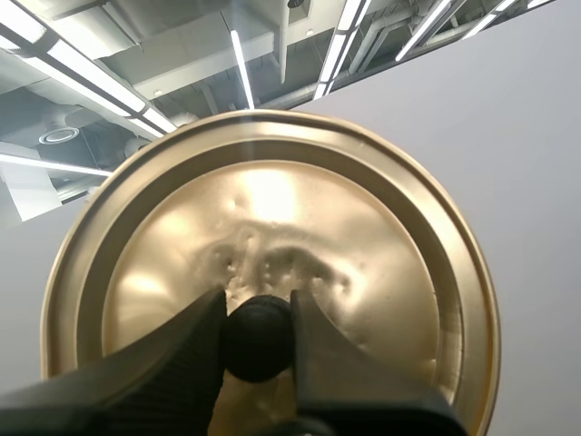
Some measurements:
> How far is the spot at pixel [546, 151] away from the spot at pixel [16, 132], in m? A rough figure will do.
~3.1 m
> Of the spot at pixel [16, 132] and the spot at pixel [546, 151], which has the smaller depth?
the spot at pixel [546, 151]
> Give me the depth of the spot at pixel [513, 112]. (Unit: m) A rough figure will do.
~0.4 m
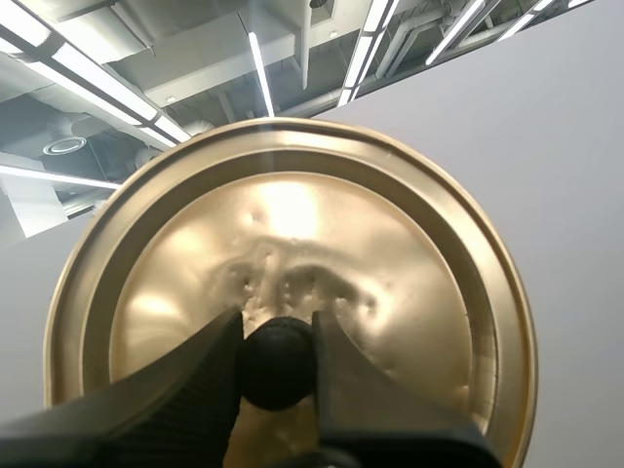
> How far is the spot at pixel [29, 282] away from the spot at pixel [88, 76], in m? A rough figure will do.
~1.2 m
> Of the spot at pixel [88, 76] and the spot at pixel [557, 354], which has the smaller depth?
the spot at pixel [557, 354]
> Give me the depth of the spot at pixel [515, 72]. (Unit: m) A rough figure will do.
~0.5 m
